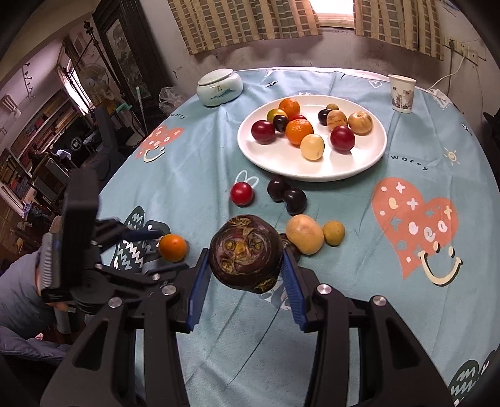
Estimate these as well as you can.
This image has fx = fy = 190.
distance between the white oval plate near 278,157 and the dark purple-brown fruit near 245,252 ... 9 inches.
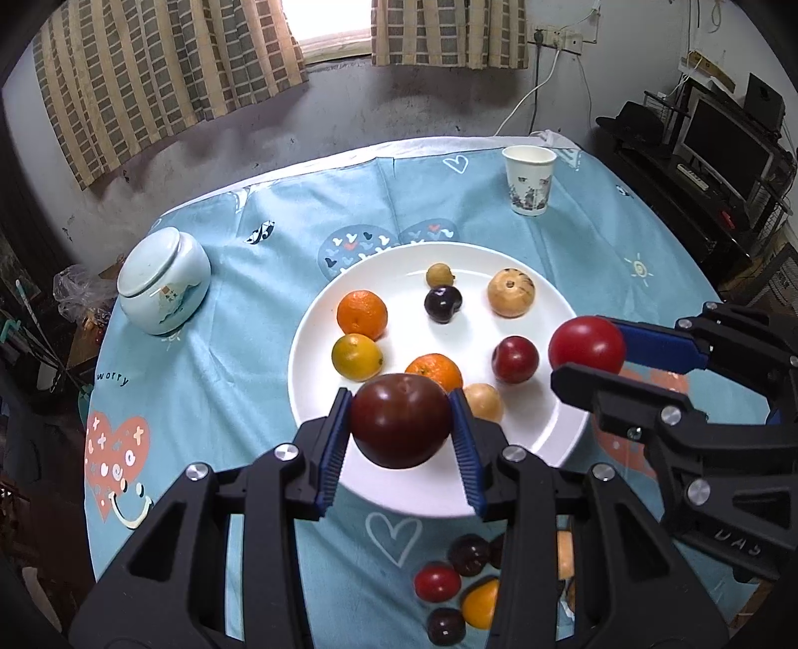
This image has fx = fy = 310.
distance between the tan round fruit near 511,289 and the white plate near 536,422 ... 5 inches.
